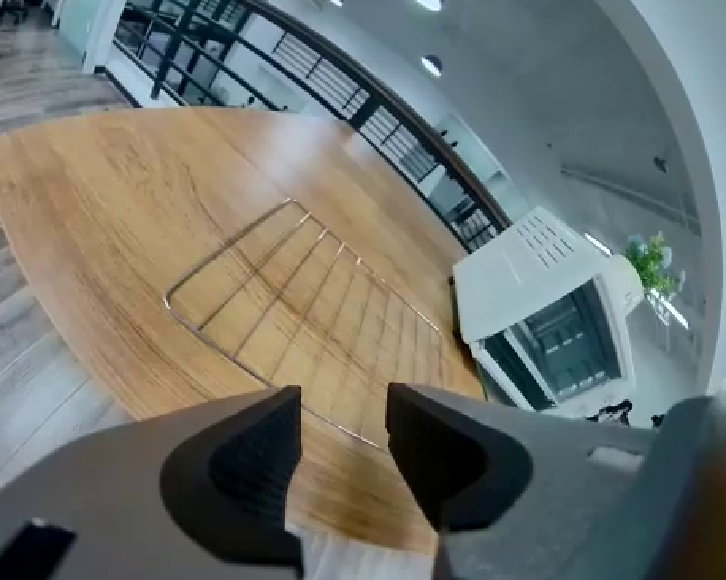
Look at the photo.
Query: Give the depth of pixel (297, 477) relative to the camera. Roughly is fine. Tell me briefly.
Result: Roughly 14 cm from the viewpoint.
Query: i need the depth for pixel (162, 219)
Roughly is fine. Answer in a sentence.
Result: I'd say 15 cm.
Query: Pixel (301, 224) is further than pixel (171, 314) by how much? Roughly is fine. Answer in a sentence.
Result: Pixel (301, 224) is 15 cm farther back.
